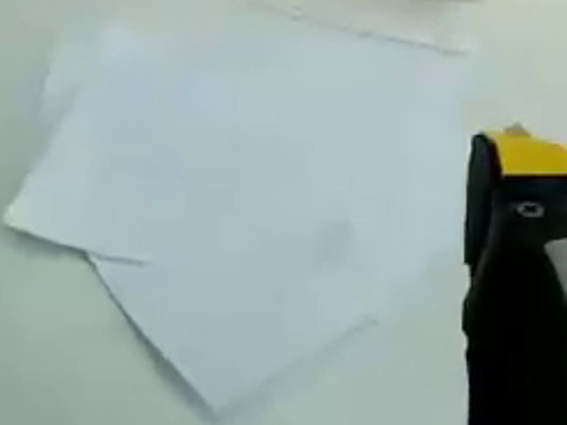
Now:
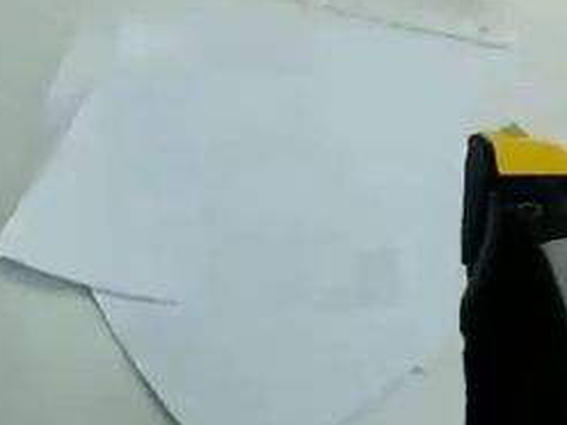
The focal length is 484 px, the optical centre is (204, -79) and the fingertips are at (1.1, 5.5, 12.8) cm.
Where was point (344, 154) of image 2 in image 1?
[310, 147]
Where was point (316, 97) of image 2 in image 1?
[285, 96]
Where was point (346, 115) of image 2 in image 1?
[312, 113]
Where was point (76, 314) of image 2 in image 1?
[76, 275]
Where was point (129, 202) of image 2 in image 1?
[118, 183]
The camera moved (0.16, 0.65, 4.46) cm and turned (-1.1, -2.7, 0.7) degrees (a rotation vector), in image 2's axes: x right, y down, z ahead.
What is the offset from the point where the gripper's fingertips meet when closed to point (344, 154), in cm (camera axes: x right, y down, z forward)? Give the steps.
In image 1: (310, 147)
Lens distortion: too large to triangulate
Estimated depth: about 29.4 cm
Right of the camera: about 9.6 cm
Down from the camera: about 16.0 cm
Offset = (right, down, depth) - fingertips = (9.6, 16.0, 29.4) - (1.1, 5.5, 12.8) = (8.5, 10.5, 16.6) cm
Would closing now pinch that exact spot? no
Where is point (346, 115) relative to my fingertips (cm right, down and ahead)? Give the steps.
In image 1: (312, 113)
Lens distortion: too large to triangulate
Estimated depth: about 34.0 cm
Right of the camera: about 10.9 cm
Down from the camera: about 14.9 cm
Offset = (right, down, depth) - fingertips = (10.9, 14.9, 34.0) - (1.1, 5.5, 12.8) = (9.8, 9.4, 21.2) cm
Would closing now pinch that exact spot? no
